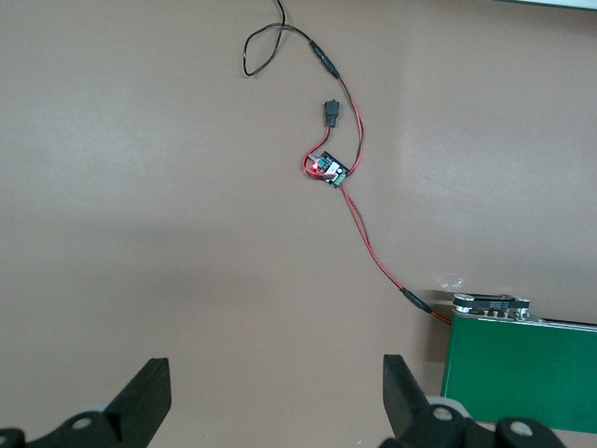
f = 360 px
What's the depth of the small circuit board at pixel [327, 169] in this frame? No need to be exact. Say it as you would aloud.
Fifty-four centimetres
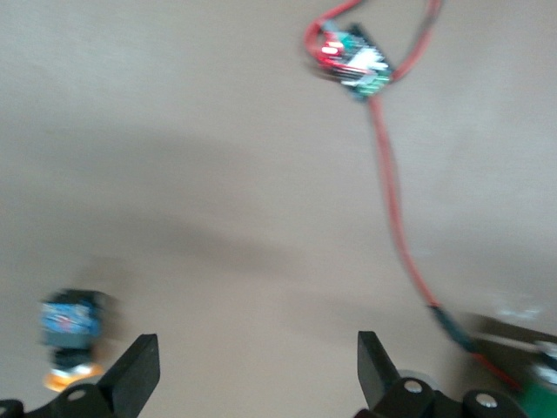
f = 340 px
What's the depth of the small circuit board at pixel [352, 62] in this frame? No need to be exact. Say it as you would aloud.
Twenty-five centimetres
